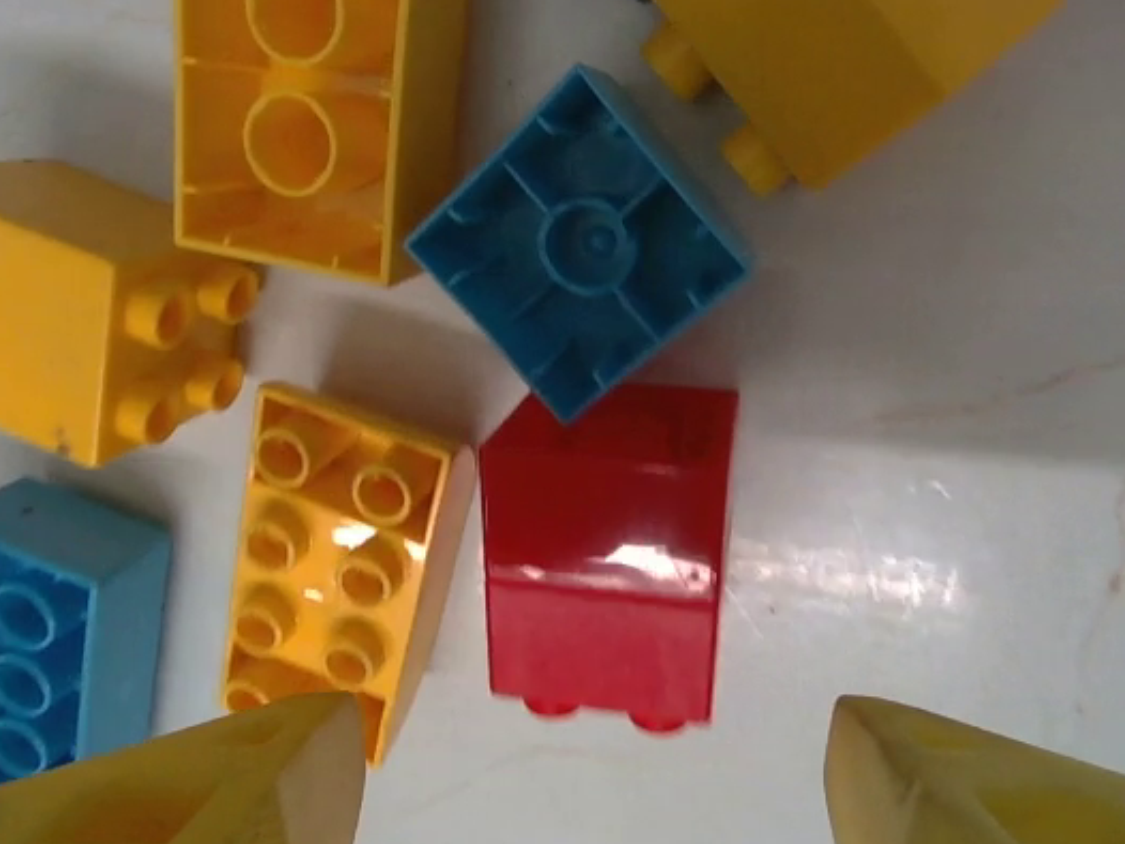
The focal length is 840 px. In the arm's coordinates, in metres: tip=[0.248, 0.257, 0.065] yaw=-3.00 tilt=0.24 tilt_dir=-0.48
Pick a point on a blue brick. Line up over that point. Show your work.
Blue brick: at (580, 244)
Spot straight below the gripper: (624, 644)
Gap right in the image ≈ -0.010 m
Gap up in the image ≈ 0.050 m
Image right, in the arm's axes = (cos(yaw), sin(yaw)) = (cos(-3.00), sin(-3.00)) = (-0.990, -0.141)
Image up, in the arm's axes = (-sin(yaw), cos(yaw)) = (0.141, -0.990)
Move = gap right × image right + gap up × image up = -0.010 × (-0.990, -0.141) + 0.050 × (0.141, -0.990) = (0.017, -0.048) m
Target = tip + move = (0.248, 0.257) + (0.017, -0.048) = (0.265, 0.209) m
Length of the move = √(0.017² + (-0.048)²) = 0.051 m
Already lined up (within 0.02 m)? 0.051 ≥ 0.02, so no
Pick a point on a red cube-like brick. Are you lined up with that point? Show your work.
Red cube-like brick: at (604, 509)
Spot straight below the gripper: (624, 644)
Gap right in the image ≈ -0.002 m
Gap up in the image ≈ 0.020 m
Image right, in the arm's axes = (cos(yaw), sin(yaw)) = (cos(-3.00), sin(-3.00)) = (-0.990, -0.141)
Image up, in the arm's axes = (-sin(yaw), cos(yaw)) = (0.141, -0.990)
Move = gap right × image right + gap up × image up = -0.002 × (-0.990, -0.141) + 0.020 × (0.141, -0.990) = (0.005, -0.020) m
Target = tip + move = (0.248, 0.257) + (0.005, -0.020) = (0.253, 0.237) m
Length of the move = √(0.005² + (-0.020)²) = 0.021 m
Lined up (within 0.02 m)? 0.021 ≥ 0.02, so no
